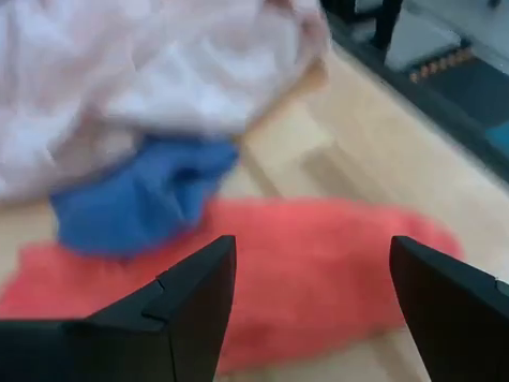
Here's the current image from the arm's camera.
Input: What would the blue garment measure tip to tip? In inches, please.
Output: 3.3
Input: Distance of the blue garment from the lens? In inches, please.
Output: 5.4
